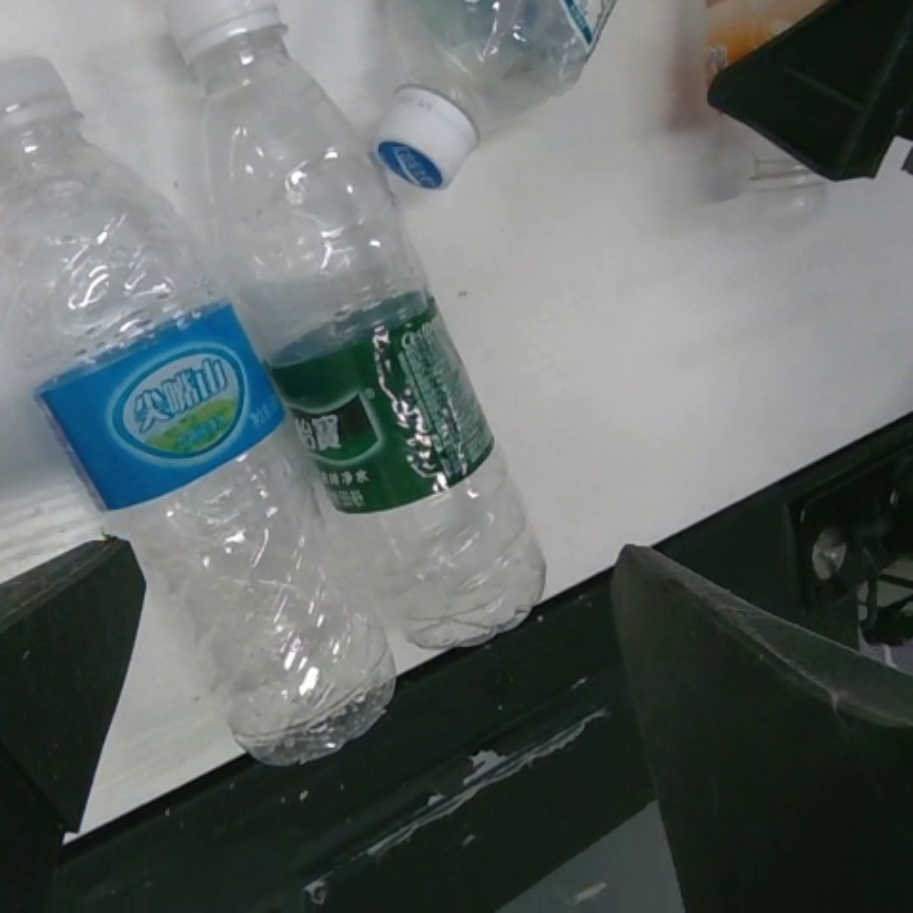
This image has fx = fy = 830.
Q: After the wrist spins the camera half a turn around its viewing axis, where would the green label at 373,388 be relative to the bottle at 116,318: right or left?
A: left
Q: Suppose the bottle at 116,318 leans over sideways onto the green label at 373,388. Which side of the bottle at 116,318 should be propped, left or right, camera's view?
A: right
Q: Would panning the wrist camera slightly left bring the blue-and-white label at 160,413 nearer the image centre?
A: yes
